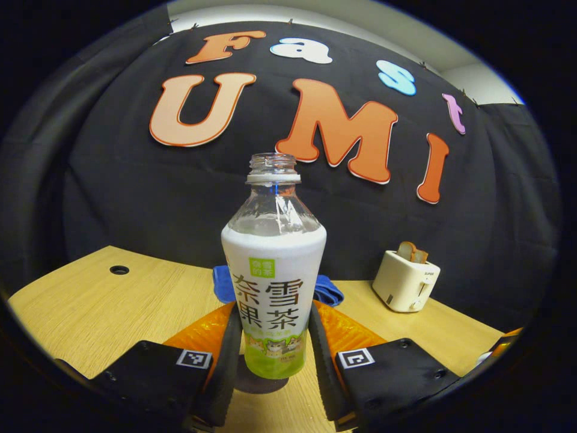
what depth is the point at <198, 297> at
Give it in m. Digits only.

0.351

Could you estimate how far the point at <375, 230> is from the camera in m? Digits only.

0.565

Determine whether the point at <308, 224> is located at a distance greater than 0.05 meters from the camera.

Yes

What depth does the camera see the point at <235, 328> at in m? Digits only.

0.093

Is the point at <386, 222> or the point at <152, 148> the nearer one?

point at <152, 148>

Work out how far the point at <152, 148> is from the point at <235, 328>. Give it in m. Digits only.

0.548

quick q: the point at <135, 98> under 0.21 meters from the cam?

No

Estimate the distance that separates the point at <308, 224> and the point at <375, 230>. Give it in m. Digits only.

0.548

